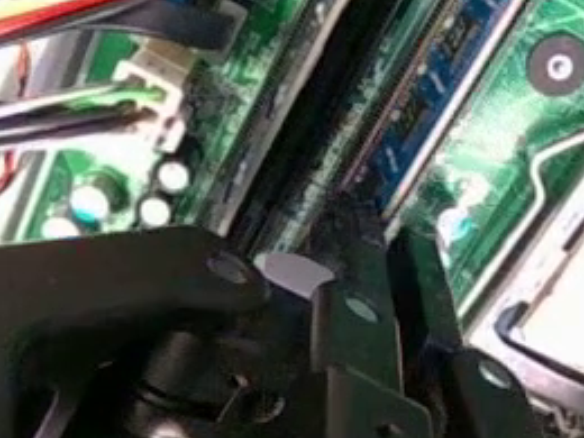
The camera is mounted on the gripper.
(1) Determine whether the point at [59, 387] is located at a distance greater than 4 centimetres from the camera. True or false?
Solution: True.
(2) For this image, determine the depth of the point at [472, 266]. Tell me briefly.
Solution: That's 19.1 centimetres.
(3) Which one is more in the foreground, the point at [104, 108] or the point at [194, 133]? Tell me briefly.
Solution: The point at [104, 108] is closer.
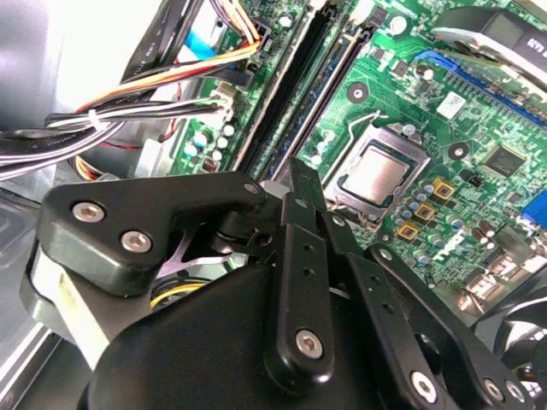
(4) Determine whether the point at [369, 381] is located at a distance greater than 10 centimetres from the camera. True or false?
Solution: False.
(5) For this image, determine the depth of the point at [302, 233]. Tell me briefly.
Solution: That's 10.0 centimetres.
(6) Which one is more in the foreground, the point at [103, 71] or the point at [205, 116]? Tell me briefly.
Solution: The point at [205, 116] is closer.
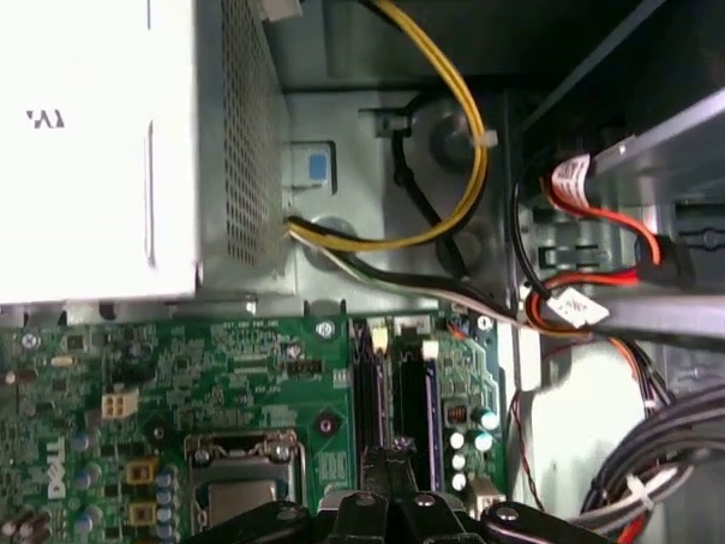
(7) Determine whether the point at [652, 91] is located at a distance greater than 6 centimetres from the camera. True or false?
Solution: True.
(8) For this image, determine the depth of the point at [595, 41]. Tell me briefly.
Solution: That's 18.4 centimetres.
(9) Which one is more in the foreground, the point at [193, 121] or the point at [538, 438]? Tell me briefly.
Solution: The point at [193, 121] is closer.
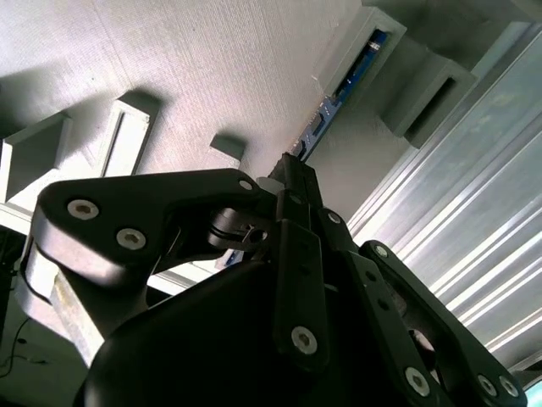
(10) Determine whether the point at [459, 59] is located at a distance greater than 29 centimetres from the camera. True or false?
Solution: False.
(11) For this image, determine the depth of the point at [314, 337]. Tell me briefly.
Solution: That's 6.9 centimetres.
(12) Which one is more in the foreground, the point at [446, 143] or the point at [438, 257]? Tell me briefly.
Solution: The point at [446, 143] is closer.
